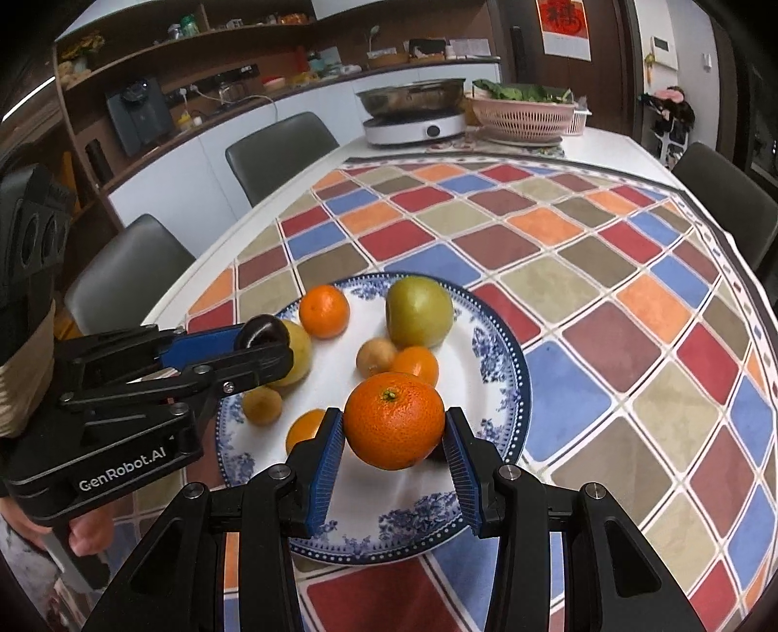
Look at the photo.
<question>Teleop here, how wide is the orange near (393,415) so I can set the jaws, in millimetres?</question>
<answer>39 millimetres</answer>
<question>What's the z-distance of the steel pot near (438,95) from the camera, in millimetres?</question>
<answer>462 millimetres</answer>
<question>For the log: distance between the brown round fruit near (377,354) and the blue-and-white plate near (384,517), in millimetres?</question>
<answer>97 millimetres</answer>
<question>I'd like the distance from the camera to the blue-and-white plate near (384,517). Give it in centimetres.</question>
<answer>13.6 centimetres</answer>
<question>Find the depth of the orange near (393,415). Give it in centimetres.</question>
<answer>10.5 centimetres</answer>
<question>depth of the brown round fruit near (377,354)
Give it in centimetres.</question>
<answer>18.7 centimetres</answer>
